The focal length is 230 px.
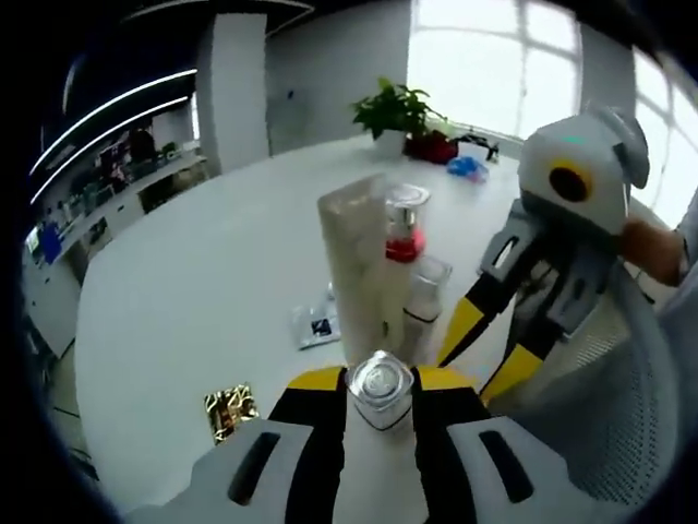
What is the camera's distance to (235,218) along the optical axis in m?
0.483

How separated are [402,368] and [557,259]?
0.414 ft

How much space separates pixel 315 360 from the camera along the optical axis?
0.230 m

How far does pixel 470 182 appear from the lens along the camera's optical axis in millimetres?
713

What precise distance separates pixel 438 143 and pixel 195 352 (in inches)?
41.40

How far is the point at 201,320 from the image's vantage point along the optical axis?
0.256 m

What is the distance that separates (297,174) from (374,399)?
79.7 cm

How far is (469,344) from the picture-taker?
0.472ft

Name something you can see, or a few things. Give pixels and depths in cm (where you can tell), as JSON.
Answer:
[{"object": "white table", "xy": [196, 306], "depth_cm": 27.4}, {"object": "upright clear bottle", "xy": [381, 391]}, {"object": "tall frosted tube", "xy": [354, 262], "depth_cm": 12.5}, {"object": "red-based bottle", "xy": [406, 224], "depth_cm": 16.1}]

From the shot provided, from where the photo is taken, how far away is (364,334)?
0.557 feet

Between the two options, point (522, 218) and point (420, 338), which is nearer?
point (522, 218)

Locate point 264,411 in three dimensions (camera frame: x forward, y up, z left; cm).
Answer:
(18.0, -14.0, 10.6)

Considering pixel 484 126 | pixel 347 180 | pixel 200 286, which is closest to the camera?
pixel 200 286

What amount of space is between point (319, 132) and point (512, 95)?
2.217m

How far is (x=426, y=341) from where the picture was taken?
206 millimetres

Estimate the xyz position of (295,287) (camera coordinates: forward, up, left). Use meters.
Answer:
(0.314, -0.026, 0.108)

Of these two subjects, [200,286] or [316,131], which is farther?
[316,131]

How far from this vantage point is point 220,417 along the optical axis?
16.3 centimetres
